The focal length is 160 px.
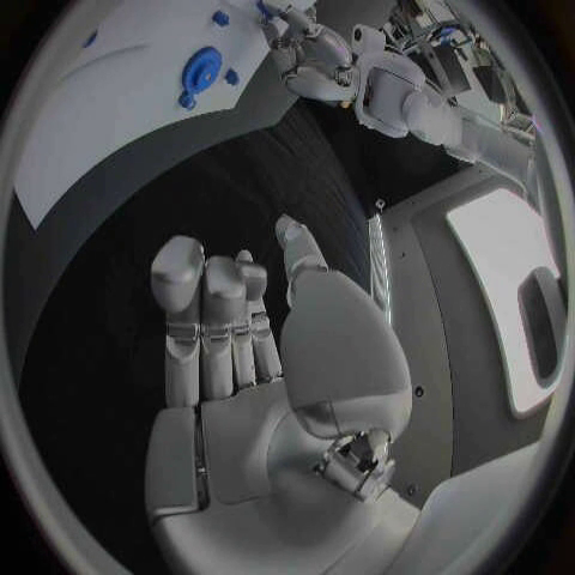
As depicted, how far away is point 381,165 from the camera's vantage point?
2056 millimetres

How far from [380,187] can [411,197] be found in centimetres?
54.9

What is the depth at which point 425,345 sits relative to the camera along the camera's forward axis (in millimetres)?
1057

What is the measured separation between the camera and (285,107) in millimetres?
498

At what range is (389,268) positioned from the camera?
1.782m

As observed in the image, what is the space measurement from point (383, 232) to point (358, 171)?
96.4cm

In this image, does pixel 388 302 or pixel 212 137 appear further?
pixel 388 302

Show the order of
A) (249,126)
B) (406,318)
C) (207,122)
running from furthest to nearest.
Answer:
(406,318), (249,126), (207,122)

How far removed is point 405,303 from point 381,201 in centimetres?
174.6

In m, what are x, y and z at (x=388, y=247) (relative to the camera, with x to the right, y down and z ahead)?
(1.474, -0.450, 1.961)

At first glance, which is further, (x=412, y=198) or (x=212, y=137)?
(x=412, y=198)

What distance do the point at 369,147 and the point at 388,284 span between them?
5.847 feet

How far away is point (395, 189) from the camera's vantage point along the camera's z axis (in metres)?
2.137

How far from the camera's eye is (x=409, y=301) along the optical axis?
138.7 cm

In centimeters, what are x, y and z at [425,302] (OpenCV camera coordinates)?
(139.7, 11.9, 122.1)

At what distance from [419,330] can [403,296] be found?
389mm

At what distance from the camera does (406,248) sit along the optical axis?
1.695 metres

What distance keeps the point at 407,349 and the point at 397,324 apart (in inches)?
10.17

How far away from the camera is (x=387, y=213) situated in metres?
2.319

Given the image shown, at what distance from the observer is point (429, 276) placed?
1291mm

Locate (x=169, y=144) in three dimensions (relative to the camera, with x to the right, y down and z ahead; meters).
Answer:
(-0.205, -0.206, 0.203)

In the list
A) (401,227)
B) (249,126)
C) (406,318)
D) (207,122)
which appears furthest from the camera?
(401,227)
